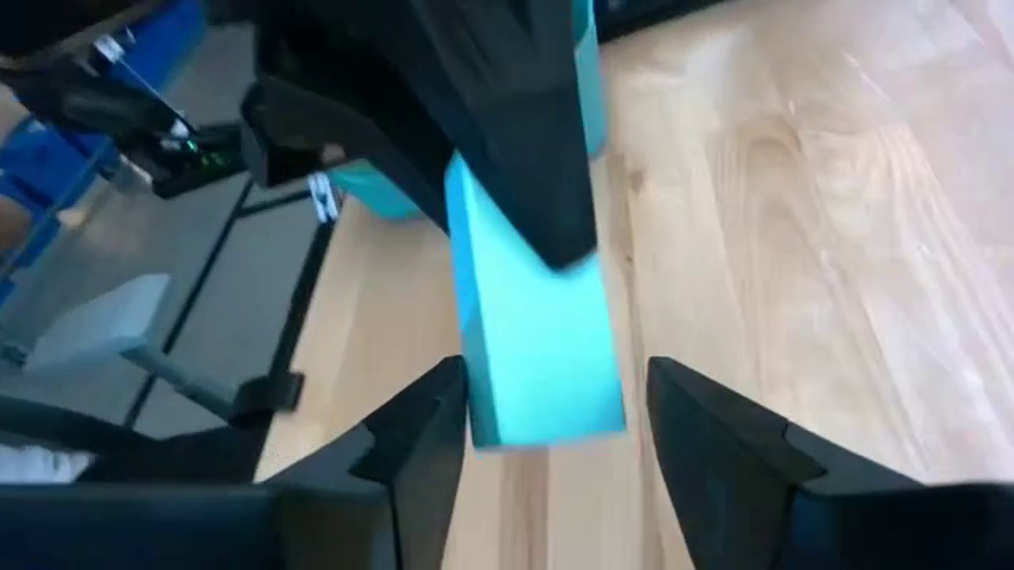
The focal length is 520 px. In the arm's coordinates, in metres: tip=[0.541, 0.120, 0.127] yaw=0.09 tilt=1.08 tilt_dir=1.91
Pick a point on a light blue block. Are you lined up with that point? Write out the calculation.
Light blue block: at (533, 309)
Where the gripper would land if lowered straight down: (558, 374)
Offset right in the picture ≈ 0.001 m
Offset up in the picture ≈ 0.005 m
Picture right, in the arm's axes = (cos(yaw), sin(yaw)) = (cos(0.09), sin(0.09)) = (0.996, 0.090)
Picture up, in the arm's axes = (-sin(yaw), cos(yaw)) = (-0.090, 0.996)
Move = offset right × picture right + offset up × picture up = 0.001 × (0.996, 0.090) + 0.005 × (-0.090, 0.996) = (0.001, 0.005) m
New position = tip + move = (0.541, 0.120) + (0.001, 0.005) = (0.542, 0.125) m
Length of the move = √(0.001² + 0.005²) = 0.005 m
Lined up (within 0.02 m)? 0.005 < 0.02, so yes
